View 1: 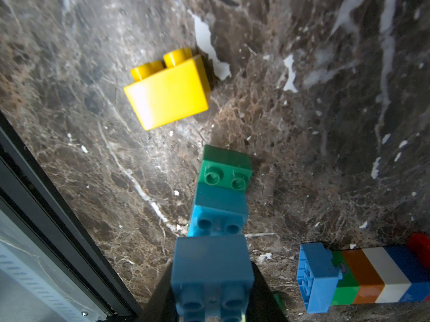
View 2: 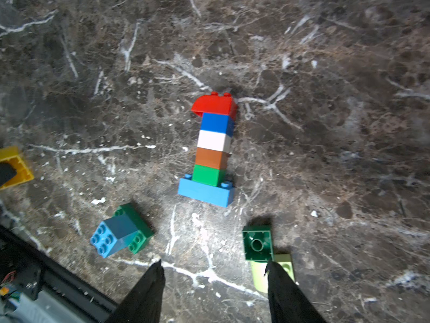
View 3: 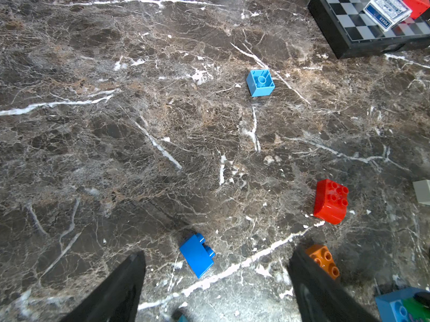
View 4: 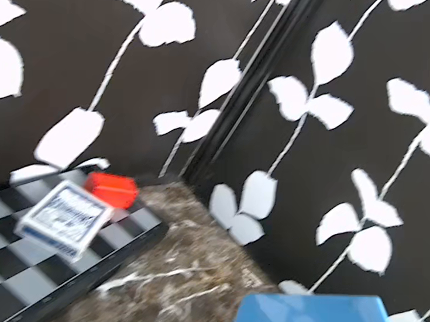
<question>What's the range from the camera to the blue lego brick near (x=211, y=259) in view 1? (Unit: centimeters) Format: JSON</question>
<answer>{"value_cm": 7.3}</answer>
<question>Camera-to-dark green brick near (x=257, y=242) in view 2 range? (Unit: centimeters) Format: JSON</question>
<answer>{"value_cm": 20.9}</answer>
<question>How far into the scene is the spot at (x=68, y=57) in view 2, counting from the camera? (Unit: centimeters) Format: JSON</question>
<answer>{"value_cm": 33.0}</answer>
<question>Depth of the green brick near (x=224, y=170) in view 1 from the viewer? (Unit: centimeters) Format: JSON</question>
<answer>{"value_cm": 10.9}</answer>
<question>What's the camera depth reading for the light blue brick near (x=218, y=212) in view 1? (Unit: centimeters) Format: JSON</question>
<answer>{"value_cm": 10.0}</answer>
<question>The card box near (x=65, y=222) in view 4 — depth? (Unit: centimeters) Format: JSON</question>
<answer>{"value_cm": 48.0}</answer>
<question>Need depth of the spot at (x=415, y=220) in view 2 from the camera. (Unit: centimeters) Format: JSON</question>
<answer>{"value_cm": 17.8}</answer>
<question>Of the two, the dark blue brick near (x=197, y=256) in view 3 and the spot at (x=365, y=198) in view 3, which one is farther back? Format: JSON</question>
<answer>{"value": "spot at (x=365, y=198) in view 3"}</answer>
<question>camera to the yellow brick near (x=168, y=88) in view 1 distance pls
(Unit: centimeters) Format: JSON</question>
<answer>{"value_cm": 7.5}</answer>
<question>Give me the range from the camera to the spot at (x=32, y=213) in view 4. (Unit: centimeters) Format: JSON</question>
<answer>{"value_cm": 46.6}</answer>
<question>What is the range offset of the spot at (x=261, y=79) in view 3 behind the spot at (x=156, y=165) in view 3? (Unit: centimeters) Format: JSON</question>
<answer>{"value_cm": 5.1}</answer>
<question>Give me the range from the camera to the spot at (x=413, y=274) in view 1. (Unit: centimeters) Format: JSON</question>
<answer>{"value_cm": 15.3}</answer>
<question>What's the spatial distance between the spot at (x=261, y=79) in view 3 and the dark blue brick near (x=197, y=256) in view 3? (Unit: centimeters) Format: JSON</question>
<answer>{"value_cm": 24.4}</answer>
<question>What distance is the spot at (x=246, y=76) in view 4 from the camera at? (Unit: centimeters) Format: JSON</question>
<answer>{"value_cm": 77.6}</answer>
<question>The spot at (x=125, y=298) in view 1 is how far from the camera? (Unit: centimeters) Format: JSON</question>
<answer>{"value_cm": 24.2}</answer>
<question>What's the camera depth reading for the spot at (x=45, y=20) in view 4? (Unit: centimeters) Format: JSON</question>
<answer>{"value_cm": 46.0}</answer>
